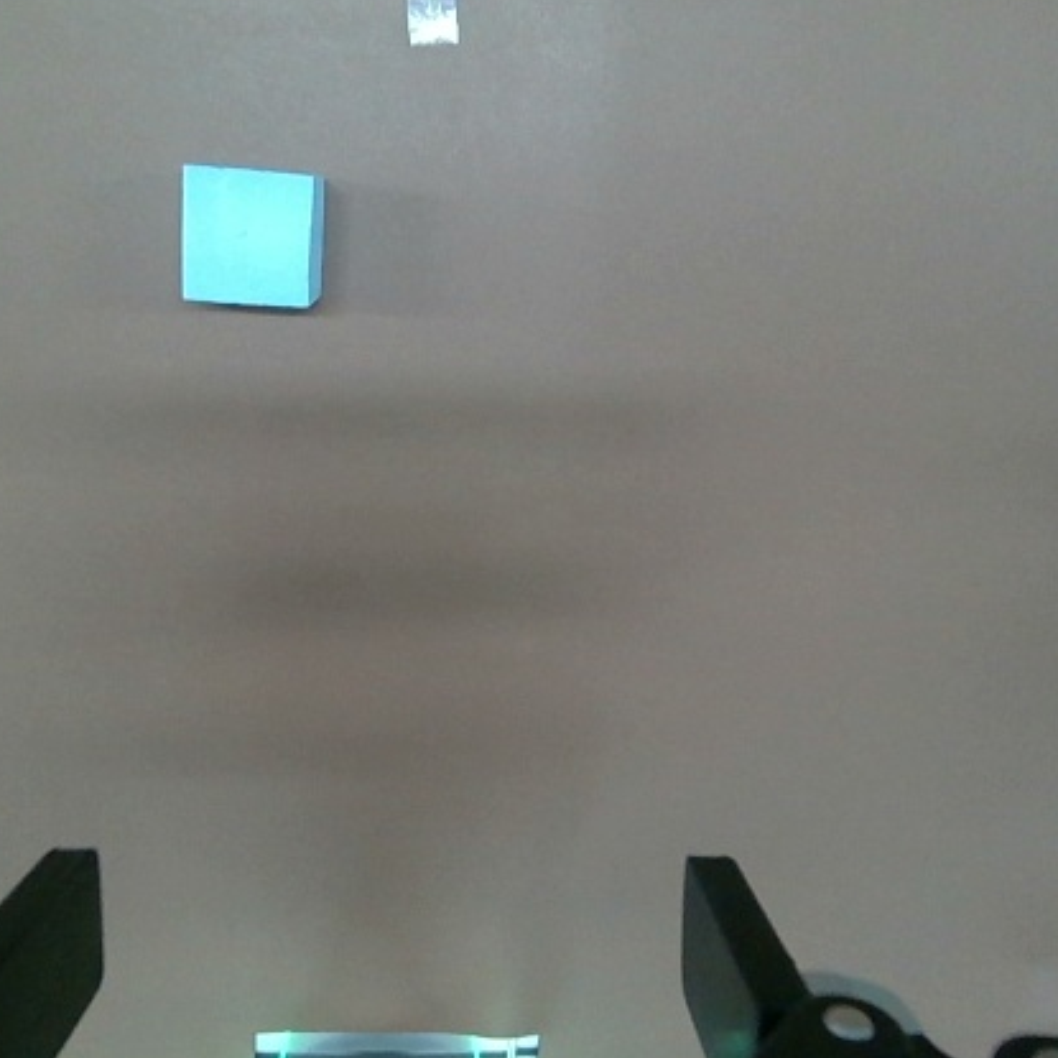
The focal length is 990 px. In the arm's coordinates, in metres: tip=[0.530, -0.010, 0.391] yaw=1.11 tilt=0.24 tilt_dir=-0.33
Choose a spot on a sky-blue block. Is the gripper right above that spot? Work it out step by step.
Sky-blue block: at (251, 228)
Going straight down, the gripper lands at: (415, 377)
Offset right in the image ≈ -0.073 m
Offset up in the image ≈ 0.084 m
Image right, in the arm's axes = (cos(yaw), sin(yaw)) = (cos(1.11), sin(1.11)) = (0.445, 0.896)
Image up, in the arm's axes = (-sin(yaw), cos(yaw)) = (-0.896, 0.445)
Move = offset right × image right + offset up × image up = -0.073 × (0.445, 0.896) + 0.084 × (-0.896, 0.445) = (-0.108, -0.028) m
Target = tip + move = (0.530, -0.010) + (-0.108, -0.028) = (0.422, -0.038) m
Distance to move = √((-0.108)² + (-0.028)²) = 0.112 m
Lined up (within 0.02 m)? 0.112 ≥ 0.02, so no
